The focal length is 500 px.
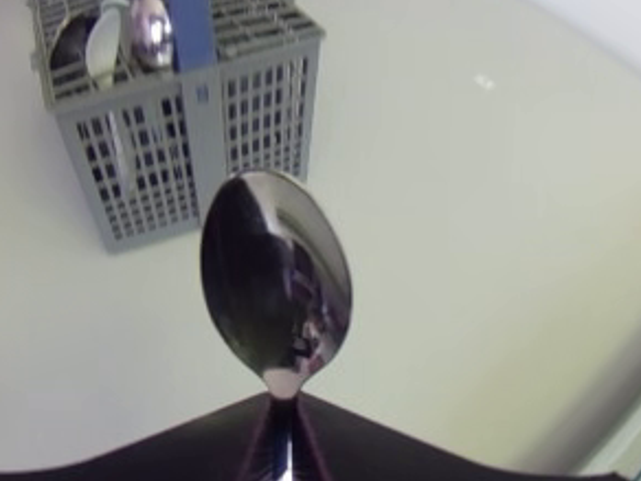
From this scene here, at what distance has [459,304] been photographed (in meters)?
0.297

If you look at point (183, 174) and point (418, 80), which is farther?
point (418, 80)

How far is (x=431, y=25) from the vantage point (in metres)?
0.526

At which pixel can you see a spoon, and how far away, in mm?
[275, 297], 89 mm

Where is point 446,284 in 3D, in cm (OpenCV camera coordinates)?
(7.9, 2.7, 30.4)

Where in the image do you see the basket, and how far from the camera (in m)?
(183, 99), 0.230 m

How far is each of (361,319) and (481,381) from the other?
7.9 centimetres

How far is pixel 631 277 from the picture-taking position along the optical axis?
32.3 cm

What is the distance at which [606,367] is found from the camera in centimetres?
27.6

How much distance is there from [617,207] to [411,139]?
0.612 ft

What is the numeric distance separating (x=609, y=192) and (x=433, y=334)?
9.06 inches

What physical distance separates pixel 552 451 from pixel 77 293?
0.294m

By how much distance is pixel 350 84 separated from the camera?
43.0 centimetres

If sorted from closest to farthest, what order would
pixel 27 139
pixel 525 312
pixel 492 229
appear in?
pixel 525 312 → pixel 492 229 → pixel 27 139

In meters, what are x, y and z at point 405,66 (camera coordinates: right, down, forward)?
(0.083, -0.168, 0.460)

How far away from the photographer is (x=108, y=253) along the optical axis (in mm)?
297

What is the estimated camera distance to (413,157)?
37.7cm

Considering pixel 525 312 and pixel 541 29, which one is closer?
pixel 525 312

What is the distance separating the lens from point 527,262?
322 millimetres
